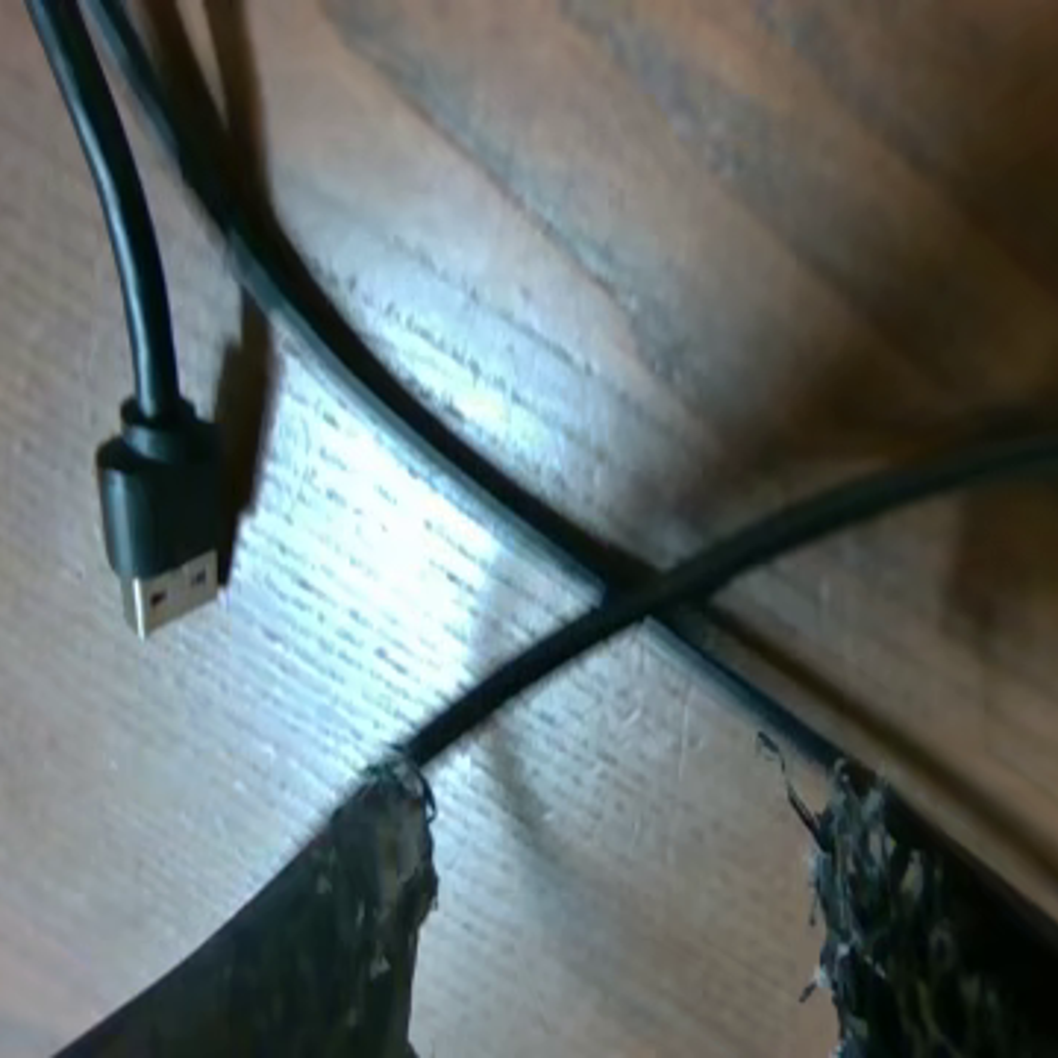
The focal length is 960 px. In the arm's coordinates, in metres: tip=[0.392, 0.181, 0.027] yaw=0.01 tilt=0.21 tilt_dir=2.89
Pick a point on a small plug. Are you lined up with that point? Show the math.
Small plug: pixel (160, 459)
Where the gripper would land: (653, 687)
Gap right in the picture ≈ -0.062 m
Gap up in the picture ≈ 0.031 m
Picture right, in the arm's axes = (cos(yaw), sin(yaw)) = (cos(0.01), sin(0.01)) = (1.000, 0.010)
Picture up, in the arm's axes = (-sin(yaw), cos(yaw)) = (-0.010, 1.000)
Move = gap right · picture right + gap up · picture up = -0.062 · (1.000, 0.010) + 0.031 · (-0.010, 1.000) = (-0.062, 0.030) m
Target = tip + move = (0.392, 0.181) + (-0.062, 0.030) = (0.330, 0.211) m
Length of the move = √((-0.062)² + 0.030²) = 0.069 m
Lined up (within 0.02 m)? 0.069 ≥ 0.02, so no
